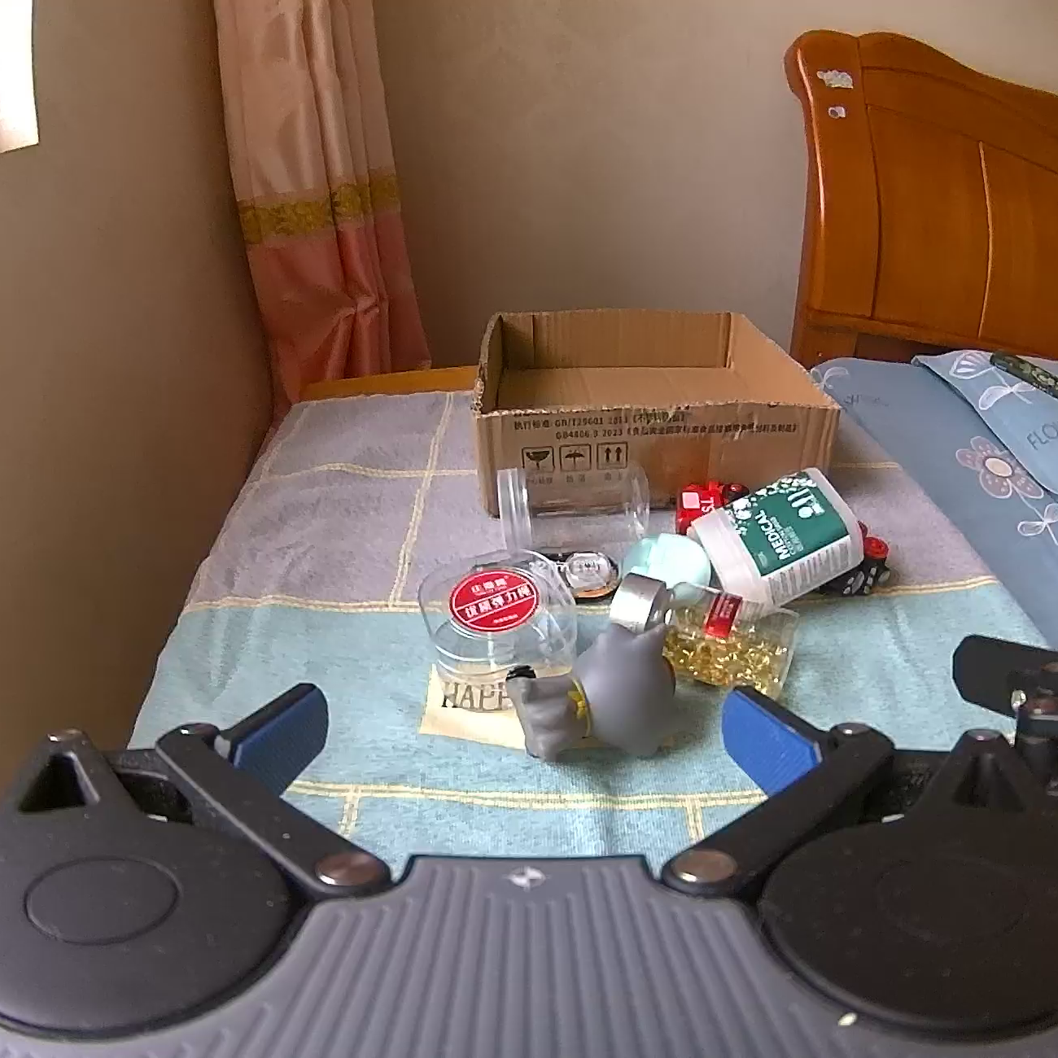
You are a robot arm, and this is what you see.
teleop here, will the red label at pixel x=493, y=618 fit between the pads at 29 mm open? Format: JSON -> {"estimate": false}
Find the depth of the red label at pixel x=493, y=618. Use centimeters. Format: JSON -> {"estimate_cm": 28}
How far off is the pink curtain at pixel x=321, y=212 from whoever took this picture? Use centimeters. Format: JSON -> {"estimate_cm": 68}
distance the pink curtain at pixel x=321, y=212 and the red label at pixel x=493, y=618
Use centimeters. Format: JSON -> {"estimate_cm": 66}
